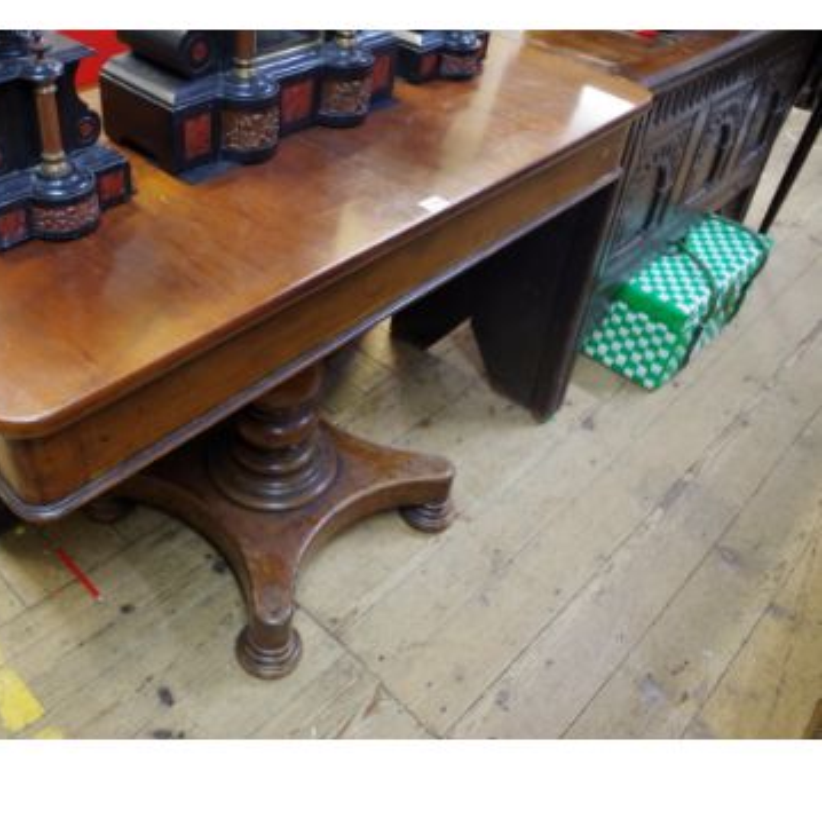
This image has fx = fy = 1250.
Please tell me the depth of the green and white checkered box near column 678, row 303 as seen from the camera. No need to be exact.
2.4 meters
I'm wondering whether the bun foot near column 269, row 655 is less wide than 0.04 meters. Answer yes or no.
No
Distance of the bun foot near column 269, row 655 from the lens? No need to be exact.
1.9 meters
